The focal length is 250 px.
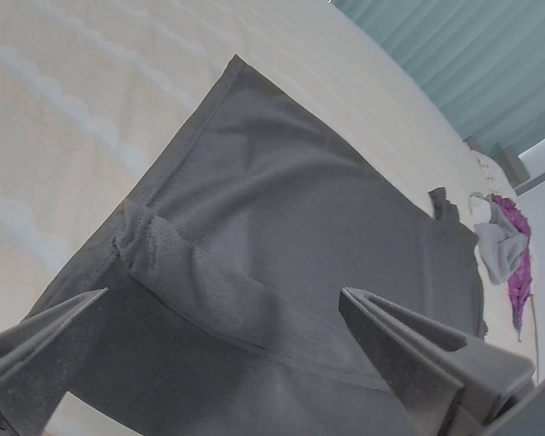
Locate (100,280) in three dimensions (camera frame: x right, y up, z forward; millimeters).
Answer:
(-84, -35, 106)

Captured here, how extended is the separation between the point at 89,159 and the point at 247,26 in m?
0.325

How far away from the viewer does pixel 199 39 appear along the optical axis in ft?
0.757

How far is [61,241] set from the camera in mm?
102

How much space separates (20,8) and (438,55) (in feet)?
6.057

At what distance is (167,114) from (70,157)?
82 millimetres

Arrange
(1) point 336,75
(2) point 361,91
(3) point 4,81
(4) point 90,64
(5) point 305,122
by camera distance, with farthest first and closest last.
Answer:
(2) point 361,91, (1) point 336,75, (5) point 305,122, (4) point 90,64, (3) point 4,81

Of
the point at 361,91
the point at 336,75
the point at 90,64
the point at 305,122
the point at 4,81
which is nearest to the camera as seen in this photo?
the point at 4,81

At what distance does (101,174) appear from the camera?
126mm

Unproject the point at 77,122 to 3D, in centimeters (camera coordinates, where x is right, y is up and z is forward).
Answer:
(-12.7, 6.0, 12.3)

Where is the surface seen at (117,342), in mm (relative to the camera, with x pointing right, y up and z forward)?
(-73, -65, 103)

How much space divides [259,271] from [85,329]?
10.8 cm

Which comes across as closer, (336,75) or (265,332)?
(265,332)

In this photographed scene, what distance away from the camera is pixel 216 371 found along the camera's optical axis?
0.416 ft

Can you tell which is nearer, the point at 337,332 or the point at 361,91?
the point at 337,332

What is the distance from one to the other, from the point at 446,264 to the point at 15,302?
492 mm

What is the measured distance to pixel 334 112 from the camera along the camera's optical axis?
33.4 cm

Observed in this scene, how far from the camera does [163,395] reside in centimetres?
10.8

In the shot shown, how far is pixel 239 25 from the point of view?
0.294 meters

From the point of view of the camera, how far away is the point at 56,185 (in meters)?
0.106

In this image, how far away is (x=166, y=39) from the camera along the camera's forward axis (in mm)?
199

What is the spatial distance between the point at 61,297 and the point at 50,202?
0.174 feet
